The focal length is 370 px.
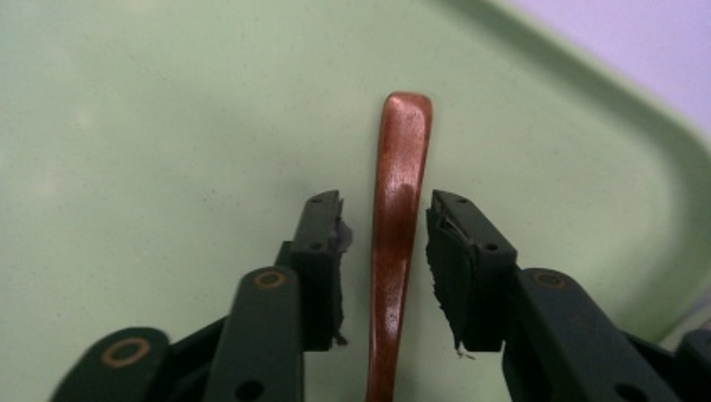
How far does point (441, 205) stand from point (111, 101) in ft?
0.418

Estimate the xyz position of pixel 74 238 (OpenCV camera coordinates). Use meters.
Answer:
(-0.110, 0.015, 0.143)

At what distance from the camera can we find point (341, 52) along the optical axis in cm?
12.4

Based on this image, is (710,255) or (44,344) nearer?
(710,255)

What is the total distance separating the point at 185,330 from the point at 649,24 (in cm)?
19.3

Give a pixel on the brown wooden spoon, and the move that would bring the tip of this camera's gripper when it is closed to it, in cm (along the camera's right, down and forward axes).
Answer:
[398, 226], offset (0.6, 0.2, 1.0)

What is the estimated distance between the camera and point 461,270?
0.078 m

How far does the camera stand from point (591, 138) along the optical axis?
0.380 ft

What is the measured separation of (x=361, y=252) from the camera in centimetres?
12.9

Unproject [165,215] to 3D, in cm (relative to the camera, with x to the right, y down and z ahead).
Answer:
(-7.1, 0.6, 13.7)

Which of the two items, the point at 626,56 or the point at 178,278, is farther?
the point at 178,278

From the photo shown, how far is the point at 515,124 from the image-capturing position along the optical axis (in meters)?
0.119

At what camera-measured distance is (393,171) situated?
120 mm

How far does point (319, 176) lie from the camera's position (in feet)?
0.421

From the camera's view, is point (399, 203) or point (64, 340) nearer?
point (399, 203)

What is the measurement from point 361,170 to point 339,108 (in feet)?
0.074

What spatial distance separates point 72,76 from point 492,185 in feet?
0.521

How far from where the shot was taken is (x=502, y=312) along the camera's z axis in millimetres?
75
